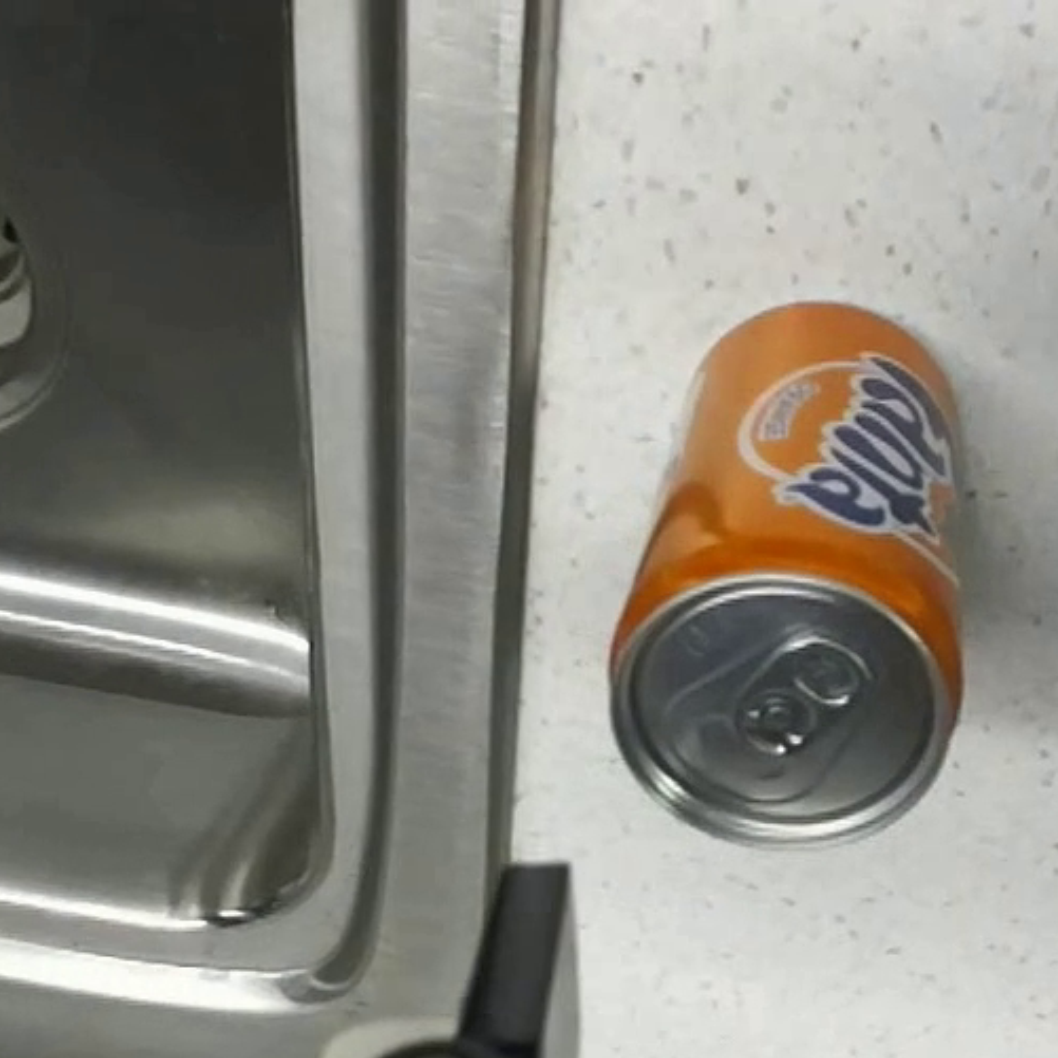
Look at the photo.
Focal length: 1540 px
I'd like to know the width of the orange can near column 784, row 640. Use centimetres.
5.1
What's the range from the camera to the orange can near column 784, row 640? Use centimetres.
23.4
